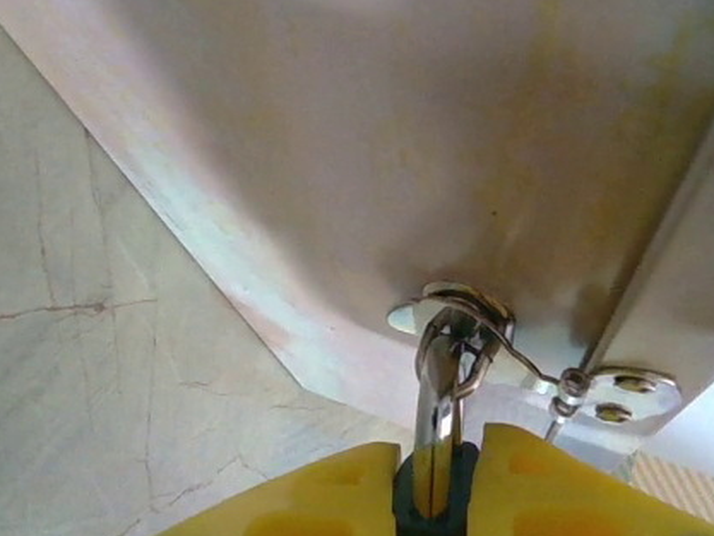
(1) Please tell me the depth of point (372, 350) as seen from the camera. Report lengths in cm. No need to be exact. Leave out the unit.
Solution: 14
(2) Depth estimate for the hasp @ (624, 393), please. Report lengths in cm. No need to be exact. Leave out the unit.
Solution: 10
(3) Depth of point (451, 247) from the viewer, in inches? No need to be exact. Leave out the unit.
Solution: 3
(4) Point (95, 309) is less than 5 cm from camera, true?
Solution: No.
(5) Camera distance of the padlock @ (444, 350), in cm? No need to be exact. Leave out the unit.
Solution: 9
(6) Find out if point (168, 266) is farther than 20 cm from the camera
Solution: No.
